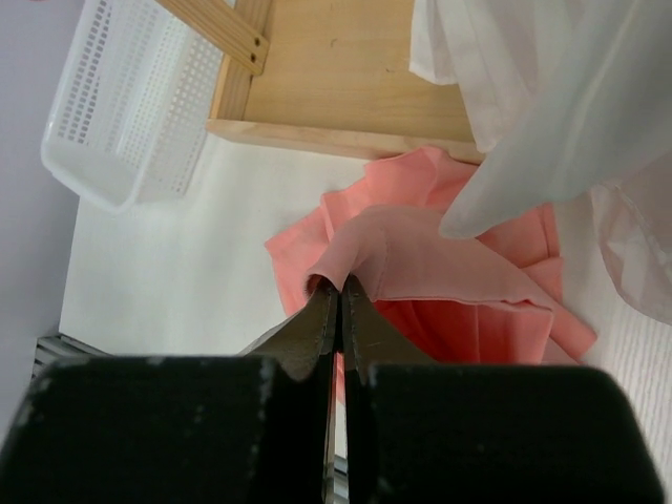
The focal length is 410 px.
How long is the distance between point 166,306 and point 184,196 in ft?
0.544

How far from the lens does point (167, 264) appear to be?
62.2cm

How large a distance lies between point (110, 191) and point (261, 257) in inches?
9.42

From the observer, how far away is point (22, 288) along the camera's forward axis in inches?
29.86

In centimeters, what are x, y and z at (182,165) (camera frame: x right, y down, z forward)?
(-21.9, -12.2, 56.3)

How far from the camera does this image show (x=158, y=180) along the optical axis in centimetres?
53.5

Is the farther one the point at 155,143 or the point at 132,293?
the point at 132,293

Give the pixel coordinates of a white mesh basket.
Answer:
[126, 95]

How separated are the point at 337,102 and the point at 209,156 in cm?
21.7

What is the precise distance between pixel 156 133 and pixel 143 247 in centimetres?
22.3

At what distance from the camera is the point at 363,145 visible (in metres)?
0.439

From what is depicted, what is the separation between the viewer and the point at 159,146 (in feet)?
1.679

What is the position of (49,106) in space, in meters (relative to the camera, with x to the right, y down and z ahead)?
(-0.525, -0.265, 0.731)

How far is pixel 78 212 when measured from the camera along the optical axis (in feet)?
2.473

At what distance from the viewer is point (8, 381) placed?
0.774 meters

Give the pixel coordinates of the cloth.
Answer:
[420,247]

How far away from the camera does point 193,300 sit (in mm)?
586

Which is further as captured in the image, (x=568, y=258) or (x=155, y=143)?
(x=155, y=143)

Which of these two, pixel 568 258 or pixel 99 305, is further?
pixel 99 305
